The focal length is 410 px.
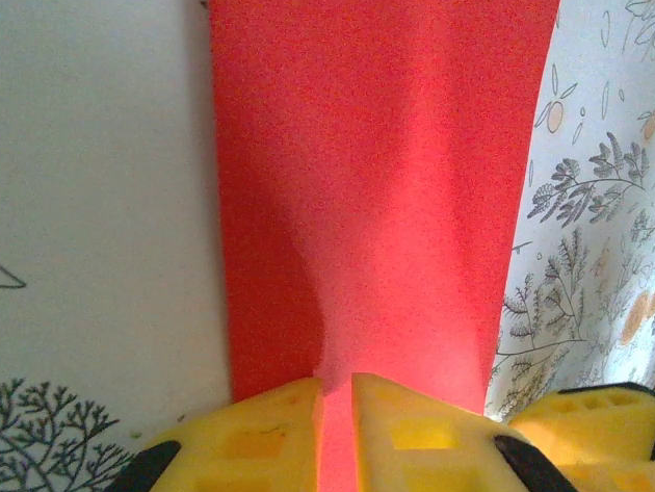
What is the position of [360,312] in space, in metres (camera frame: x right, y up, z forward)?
(0.008, -0.015, 0.094)

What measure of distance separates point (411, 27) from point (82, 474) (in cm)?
9.9

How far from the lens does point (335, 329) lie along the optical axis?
91mm

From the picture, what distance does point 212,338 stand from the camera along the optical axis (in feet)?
0.239

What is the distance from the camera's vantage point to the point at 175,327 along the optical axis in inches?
2.66

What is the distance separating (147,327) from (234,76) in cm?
4.2

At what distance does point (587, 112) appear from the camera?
0.135m

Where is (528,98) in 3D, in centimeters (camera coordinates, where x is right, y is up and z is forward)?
(5.5, 4.1, 11.0)

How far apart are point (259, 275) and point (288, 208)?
0.044 feet

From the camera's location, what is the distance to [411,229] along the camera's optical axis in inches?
3.80

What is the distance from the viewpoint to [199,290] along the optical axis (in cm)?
6.8

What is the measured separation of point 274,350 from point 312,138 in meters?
0.042

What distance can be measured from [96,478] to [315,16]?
8.5 cm

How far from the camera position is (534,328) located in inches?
6.38

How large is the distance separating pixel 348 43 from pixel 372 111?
0.53 inches

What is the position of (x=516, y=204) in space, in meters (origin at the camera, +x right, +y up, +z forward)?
(0.057, 0.013, 0.122)

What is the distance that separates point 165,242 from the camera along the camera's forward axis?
0.206ft

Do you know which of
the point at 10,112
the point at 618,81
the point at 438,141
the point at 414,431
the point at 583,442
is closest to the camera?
the point at 10,112

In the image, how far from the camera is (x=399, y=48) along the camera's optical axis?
78 mm

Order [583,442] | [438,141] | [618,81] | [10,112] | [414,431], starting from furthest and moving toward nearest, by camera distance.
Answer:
1. [583,442]
2. [618,81]
3. [438,141]
4. [414,431]
5. [10,112]

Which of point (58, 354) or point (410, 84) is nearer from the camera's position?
point (58, 354)

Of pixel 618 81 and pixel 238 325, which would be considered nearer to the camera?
pixel 238 325

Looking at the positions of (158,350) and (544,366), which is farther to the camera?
(544,366)
